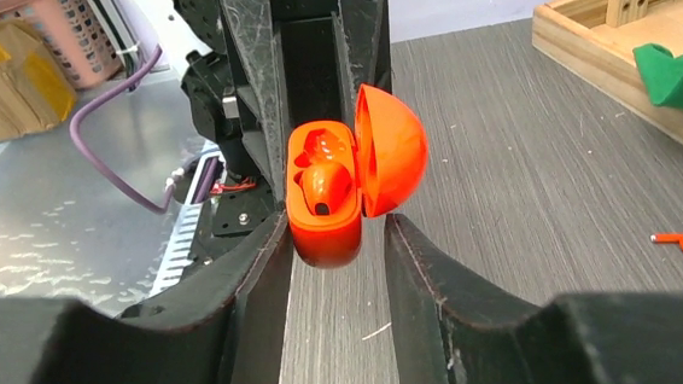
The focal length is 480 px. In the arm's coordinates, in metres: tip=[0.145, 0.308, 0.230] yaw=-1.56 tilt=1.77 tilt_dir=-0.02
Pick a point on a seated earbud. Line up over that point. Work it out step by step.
Seated earbud: pixel (325, 186)
Going straight down, the gripper lands at: (337, 221)
Gap right in the picture ≈ 0.002 m
Gap up in the picture ≈ -0.011 m (measured in the arm's xy plane; from this camera angle, the point appears above the landing spot)
Picture right, in the arm's axes = (cos(yaw), sin(yaw)) = (cos(-1.56), sin(-1.56)) = (0.011, -1.000)
Picture up, in the arm's axes = (-sin(yaw), cos(yaw)) = (1.000, 0.011)
Move = gap right × picture right + gap up × picture up = 0.002 × (0.011, -1.000) + (-0.011) × (1.000, 0.011) = (-0.011, -0.002) m
Target = tip + move = (0.145, 0.308) + (-0.011, -0.002) = (0.134, 0.306) m
Length of the move = √((-0.011)² + (-0.002)²) = 0.011 m
Already lined up (within 0.02 m)? 0.011 < 0.02, so yes
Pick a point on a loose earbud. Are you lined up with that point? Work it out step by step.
Loose earbud: pixel (682, 240)
Going straight down, the gripper lands at: (337, 221)
Gap right in the picture ≈ 0.225 m
Gap up in the picture ≈ 0.134 m (measured in the arm's xy plane; from this camera angle, the point appears below the landing spot)
Picture right, in the arm's axes = (cos(yaw), sin(yaw)) = (cos(-1.56), sin(-1.56)) = (0.011, -1.000)
Picture up, in the arm's axes = (-sin(yaw), cos(yaw)) = (1.000, 0.011)
Move = gap right × picture right + gap up × picture up = 0.225 × (0.011, -1.000) + 0.134 × (1.000, 0.011) = (0.136, -0.224) m
Target = tip + move = (0.145, 0.308) + (0.136, -0.224) = (0.281, 0.084) m
Length of the move = √(0.136² + (-0.224)²) = 0.262 m
Lined up (within 0.02 m)? 0.262 ≥ 0.02, so no
